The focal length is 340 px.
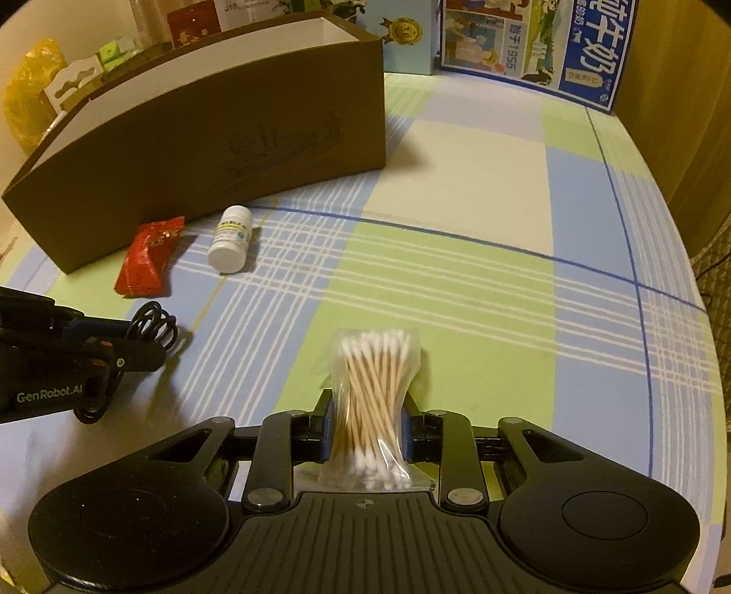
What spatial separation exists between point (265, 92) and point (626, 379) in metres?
0.30

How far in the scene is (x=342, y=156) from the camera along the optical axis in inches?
10.08

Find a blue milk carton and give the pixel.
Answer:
[548,46]

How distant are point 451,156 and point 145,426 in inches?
12.74

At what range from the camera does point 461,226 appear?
23.7 centimetres

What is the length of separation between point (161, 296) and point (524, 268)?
262mm

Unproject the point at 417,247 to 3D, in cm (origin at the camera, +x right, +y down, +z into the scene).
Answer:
(3.6, -4.7, 22.9)

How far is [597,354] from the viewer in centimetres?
17.6

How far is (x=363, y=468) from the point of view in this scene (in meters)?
0.12

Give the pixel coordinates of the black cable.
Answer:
(153, 327)

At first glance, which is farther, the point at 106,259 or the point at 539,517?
the point at 106,259

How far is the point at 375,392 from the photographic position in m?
0.13

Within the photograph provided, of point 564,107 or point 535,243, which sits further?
point 564,107

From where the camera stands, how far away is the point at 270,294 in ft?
0.71

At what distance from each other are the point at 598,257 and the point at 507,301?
0.10 m

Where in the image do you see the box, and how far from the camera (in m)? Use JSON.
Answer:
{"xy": [205, 151], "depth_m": 0.213}

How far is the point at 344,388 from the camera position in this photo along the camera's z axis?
0.14m

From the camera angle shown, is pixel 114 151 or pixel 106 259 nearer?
pixel 114 151

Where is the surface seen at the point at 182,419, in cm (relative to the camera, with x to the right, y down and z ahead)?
(-10.7, 6.0, 17.2)

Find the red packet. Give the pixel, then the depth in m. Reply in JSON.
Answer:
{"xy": [148, 256], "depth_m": 0.213}

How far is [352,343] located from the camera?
147mm
